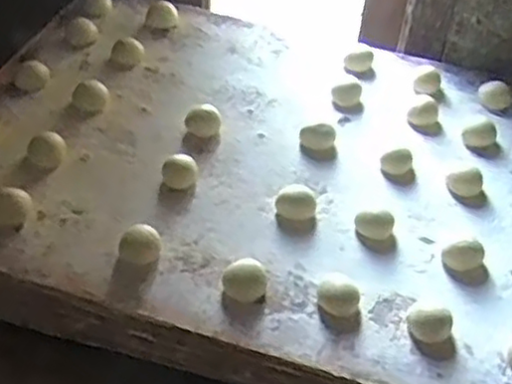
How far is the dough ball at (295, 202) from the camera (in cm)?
60.2
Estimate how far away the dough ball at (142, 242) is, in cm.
55.1
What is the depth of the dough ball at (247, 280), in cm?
53.2
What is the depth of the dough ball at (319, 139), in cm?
66.2
